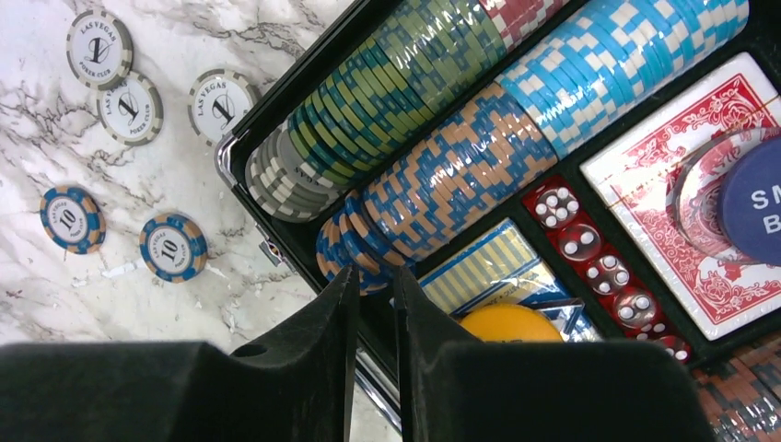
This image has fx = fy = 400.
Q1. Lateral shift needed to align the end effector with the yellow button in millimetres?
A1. right 50 mm

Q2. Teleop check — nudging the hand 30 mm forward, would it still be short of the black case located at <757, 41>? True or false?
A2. true

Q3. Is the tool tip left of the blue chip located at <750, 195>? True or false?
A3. true

